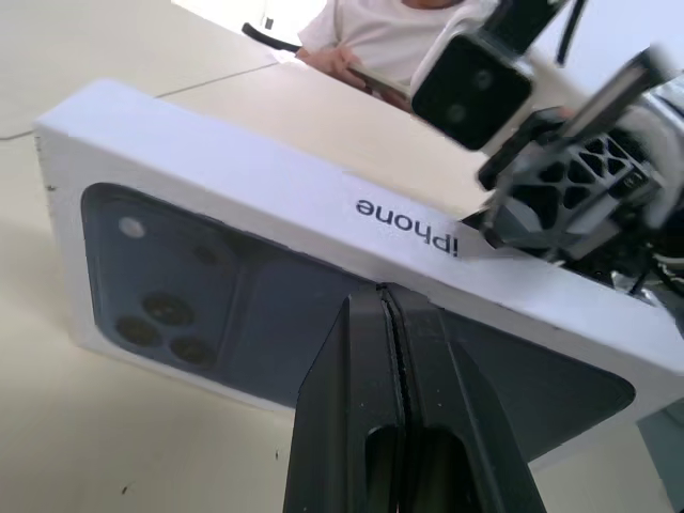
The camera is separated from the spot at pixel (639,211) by 13.6 centimeters.
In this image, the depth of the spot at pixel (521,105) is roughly 17.0 centimeters.
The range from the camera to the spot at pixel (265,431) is 15.7 centimeters.
